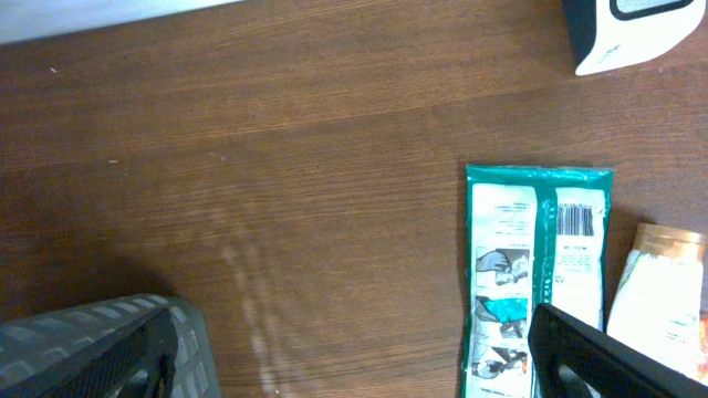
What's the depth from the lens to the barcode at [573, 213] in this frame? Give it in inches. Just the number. 13.6
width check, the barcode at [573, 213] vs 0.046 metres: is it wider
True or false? False.
